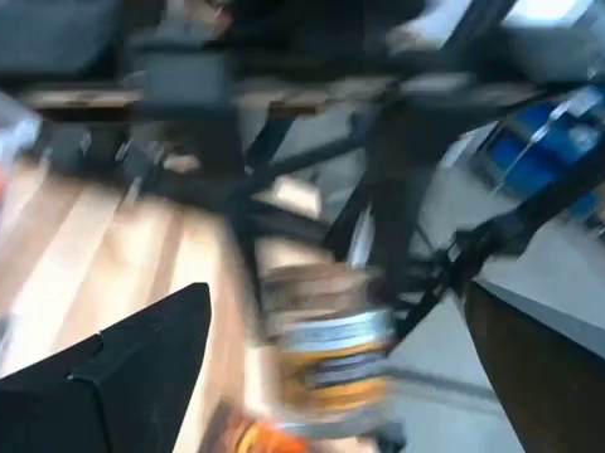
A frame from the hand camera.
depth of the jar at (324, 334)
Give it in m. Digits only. 0.123
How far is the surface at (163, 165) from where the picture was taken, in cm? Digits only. 59.7
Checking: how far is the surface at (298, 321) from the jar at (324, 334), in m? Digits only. 0.009
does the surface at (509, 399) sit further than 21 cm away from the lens no
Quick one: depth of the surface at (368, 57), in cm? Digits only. 12.3
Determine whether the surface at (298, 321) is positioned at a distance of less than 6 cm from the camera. no
